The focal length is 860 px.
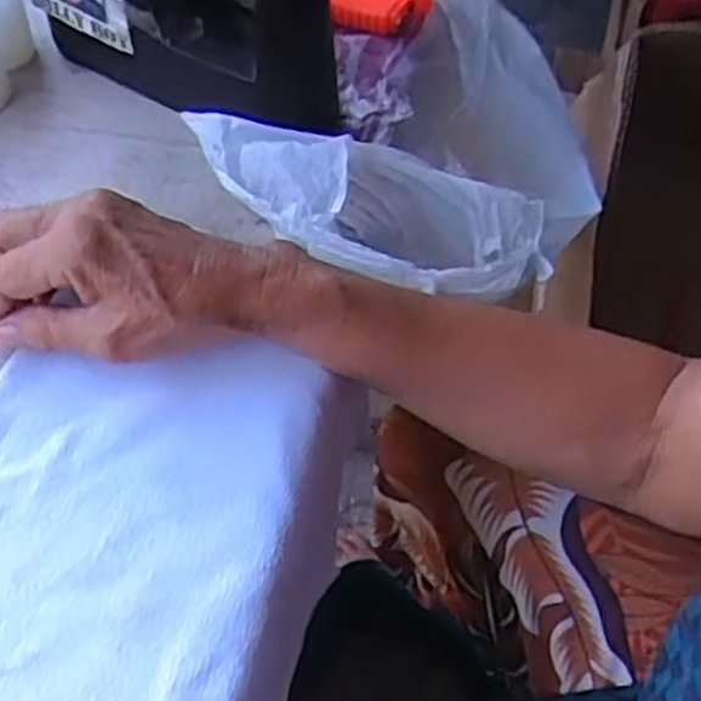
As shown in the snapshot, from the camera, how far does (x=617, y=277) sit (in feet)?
2.50

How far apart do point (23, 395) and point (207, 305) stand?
3.81 inches

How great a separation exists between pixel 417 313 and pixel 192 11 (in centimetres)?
20.7

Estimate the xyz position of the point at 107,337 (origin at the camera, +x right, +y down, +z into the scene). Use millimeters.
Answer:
(-99, -5, 345)

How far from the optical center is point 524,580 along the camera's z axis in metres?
0.49

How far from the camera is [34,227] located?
1.173ft

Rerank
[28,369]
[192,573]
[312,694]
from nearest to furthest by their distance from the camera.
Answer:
1. [192,573]
2. [28,369]
3. [312,694]

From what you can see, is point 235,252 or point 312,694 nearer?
point 235,252

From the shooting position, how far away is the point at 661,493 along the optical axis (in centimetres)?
38.7

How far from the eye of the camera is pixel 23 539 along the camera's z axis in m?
0.33

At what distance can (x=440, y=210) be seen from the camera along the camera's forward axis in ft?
1.53

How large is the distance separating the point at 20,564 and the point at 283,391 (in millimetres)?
128

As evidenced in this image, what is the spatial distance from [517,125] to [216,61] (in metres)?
0.20

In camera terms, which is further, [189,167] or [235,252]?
[189,167]

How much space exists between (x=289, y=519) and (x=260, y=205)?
0.536 ft

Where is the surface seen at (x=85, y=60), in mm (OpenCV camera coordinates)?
(-155, -169, 495)

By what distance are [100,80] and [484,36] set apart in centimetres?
22.9

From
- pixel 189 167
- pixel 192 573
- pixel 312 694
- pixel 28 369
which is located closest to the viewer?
pixel 192 573

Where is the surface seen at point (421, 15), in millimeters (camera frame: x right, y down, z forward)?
(41, -194, 501)

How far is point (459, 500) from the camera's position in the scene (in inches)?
19.55

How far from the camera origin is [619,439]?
0.38 meters

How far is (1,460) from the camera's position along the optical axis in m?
0.35

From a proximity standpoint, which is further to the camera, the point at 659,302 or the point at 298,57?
the point at 659,302
